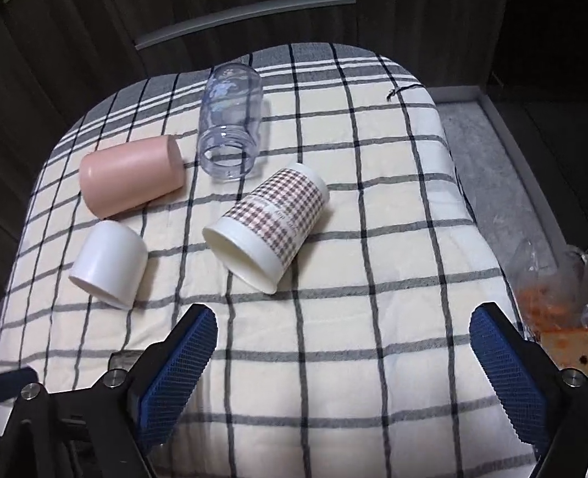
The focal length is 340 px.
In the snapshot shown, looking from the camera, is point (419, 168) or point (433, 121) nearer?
point (419, 168)

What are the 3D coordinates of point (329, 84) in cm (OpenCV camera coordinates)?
(4.1, -19.3, 39.5)

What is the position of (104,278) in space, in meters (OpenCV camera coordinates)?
(-0.160, 0.035, 0.251)

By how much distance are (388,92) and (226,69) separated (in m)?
0.195

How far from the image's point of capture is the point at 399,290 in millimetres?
260

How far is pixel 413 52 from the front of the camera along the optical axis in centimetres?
78.9

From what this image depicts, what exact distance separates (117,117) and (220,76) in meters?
0.235

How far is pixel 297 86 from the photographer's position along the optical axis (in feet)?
1.323

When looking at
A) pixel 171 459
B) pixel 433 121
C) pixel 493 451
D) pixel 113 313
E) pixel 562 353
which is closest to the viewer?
pixel 493 451

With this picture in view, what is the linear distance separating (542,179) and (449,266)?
65.1 centimetres

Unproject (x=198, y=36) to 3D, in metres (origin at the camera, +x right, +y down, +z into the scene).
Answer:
(-0.263, -0.506, 0.732)

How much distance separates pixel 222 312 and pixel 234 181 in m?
0.138

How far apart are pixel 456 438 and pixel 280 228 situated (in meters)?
0.204

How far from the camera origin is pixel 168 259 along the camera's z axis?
316 mm

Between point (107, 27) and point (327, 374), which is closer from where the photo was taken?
point (327, 374)

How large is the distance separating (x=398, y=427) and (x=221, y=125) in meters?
0.296

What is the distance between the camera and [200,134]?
0.318 m

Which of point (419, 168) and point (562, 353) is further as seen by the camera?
point (562, 353)

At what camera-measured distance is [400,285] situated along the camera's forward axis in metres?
0.262

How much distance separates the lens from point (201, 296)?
0.953ft

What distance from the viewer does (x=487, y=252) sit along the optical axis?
0.259 metres

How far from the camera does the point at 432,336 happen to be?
0.777 feet

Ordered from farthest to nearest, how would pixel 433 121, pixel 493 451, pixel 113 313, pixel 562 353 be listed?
pixel 562 353 → pixel 433 121 → pixel 113 313 → pixel 493 451
